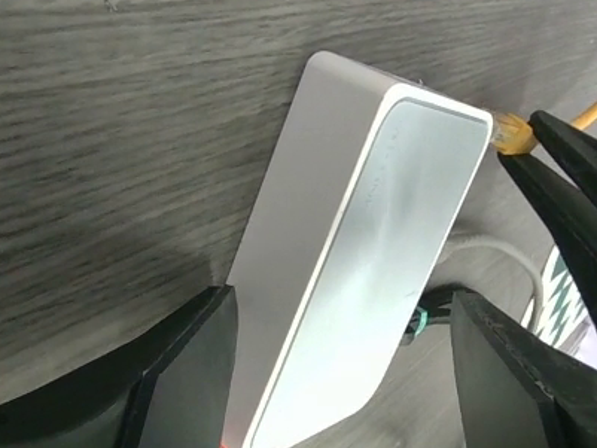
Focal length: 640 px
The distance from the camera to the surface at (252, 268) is 15 cm.
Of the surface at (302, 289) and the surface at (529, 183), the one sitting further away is the surface at (529, 183).
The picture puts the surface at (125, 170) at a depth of 12 cm.
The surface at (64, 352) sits 13 cm from the camera.
